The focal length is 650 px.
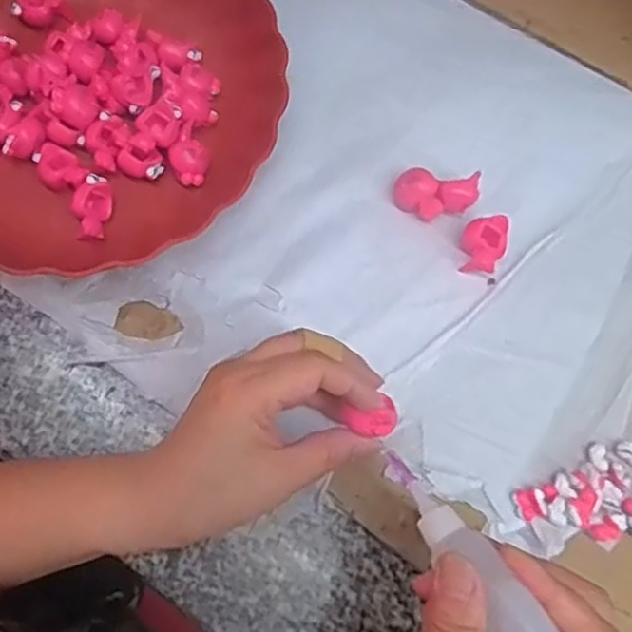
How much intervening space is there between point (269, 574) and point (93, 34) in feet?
1.10

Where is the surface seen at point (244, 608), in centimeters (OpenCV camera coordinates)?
(-4.1, 14.6, 34.9)

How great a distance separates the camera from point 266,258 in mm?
379

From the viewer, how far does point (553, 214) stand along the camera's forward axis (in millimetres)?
416

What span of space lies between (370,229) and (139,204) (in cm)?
13.9

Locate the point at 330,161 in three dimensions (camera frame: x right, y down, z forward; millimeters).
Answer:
(5, -97, 402)

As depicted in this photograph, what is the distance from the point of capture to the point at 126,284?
1.189ft

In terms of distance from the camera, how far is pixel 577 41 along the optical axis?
454 mm

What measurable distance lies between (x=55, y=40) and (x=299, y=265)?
0.690 feet

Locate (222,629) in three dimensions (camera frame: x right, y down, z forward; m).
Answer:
(-0.052, 0.155, 0.345)

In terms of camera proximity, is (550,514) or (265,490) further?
(550,514)

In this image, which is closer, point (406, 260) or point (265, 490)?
point (265, 490)

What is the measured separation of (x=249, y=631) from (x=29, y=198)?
0.27m

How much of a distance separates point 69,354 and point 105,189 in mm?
97

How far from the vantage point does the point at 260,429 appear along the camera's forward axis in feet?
0.98

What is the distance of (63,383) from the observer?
353mm

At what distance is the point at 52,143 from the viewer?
360mm

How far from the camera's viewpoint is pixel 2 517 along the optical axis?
300mm

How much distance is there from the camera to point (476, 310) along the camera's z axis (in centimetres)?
39.3
